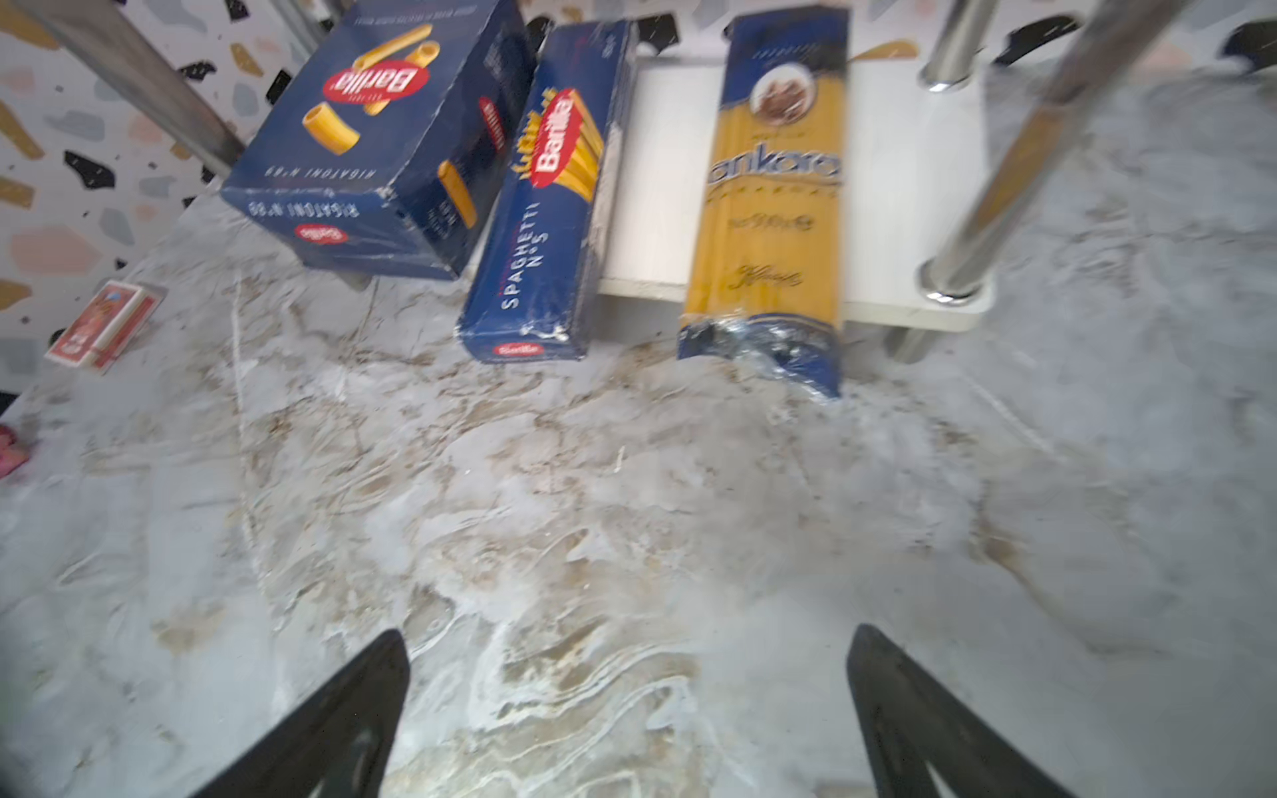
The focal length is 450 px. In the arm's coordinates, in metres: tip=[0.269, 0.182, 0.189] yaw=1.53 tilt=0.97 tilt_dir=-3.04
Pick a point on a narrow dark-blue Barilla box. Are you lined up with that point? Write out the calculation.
Narrow dark-blue Barilla box: pixel (525, 317)
Spot straight below the gripper: (693, 652)
Offset right in the picture ≈ -0.072 m
Offset up in the picture ≈ 0.145 m
Picture right, in the arm's axes = (cos(yaw), sin(yaw)) = (cos(1.53), sin(1.53)) = (0.041, 0.999)
Picture up, in the arm's axes = (-sin(yaw), cos(yaw)) = (-0.999, 0.041)
Move = offset right × picture right + offset up × picture up = -0.072 × (0.041, 0.999) + 0.145 × (-0.999, 0.041) = (-0.148, -0.066) m
New position = tip + move = (0.269, 0.182) + (-0.148, -0.066) = (0.121, 0.116) m
Distance to move = √((-0.148)² + (-0.066)²) = 0.162 m
Lined up (within 0.02 m)? 0.162 ≥ 0.02, so no
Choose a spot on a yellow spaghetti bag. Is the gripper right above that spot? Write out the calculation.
Yellow spaghetti bag: pixel (760, 311)
Spot straight below the gripper: (693, 652)
Offset right in the picture ≈ 0.047 m
Offset up in the picture ≈ 0.137 m
Picture right, in the arm's axes = (cos(yaw), sin(yaw)) = (cos(1.53), sin(1.53)) = (0.041, 0.999)
Picture up, in the arm's axes = (-sin(yaw), cos(yaw)) = (-0.999, 0.041)
Move = offset right × picture right + offset up × picture up = 0.047 × (0.041, 0.999) + 0.137 × (-0.999, 0.041) = (-0.135, 0.053) m
New position = tip + move = (0.269, 0.182) + (-0.135, 0.053) = (0.134, 0.235) m
Distance to move = √((-0.135)² + 0.053²) = 0.145 m
Lined up (within 0.02 m)? 0.145 ≥ 0.02, so no
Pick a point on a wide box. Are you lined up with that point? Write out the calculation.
Wide box: pixel (366, 173)
Spot straight below the gripper: (693, 652)
Offset right in the picture ≈ -0.166 m
Offset up in the picture ≈ 0.229 m
Picture right, in the arm's axes = (cos(yaw), sin(yaw)) = (cos(1.53), sin(1.53)) = (0.041, 0.999)
Picture up, in the arm's axes = (-sin(yaw), cos(yaw)) = (-0.999, 0.041)
Move = offset right × picture right + offset up × picture up = -0.166 × (0.041, 0.999) + 0.229 × (-0.999, 0.041) = (-0.236, -0.156) m
New position = tip + move = (0.269, 0.182) + (-0.236, -0.156) = (0.033, 0.026) m
Distance to move = √((-0.236)² + (-0.156)²) = 0.283 m
Lined up (within 0.02 m)? 0.283 ≥ 0.02, so no
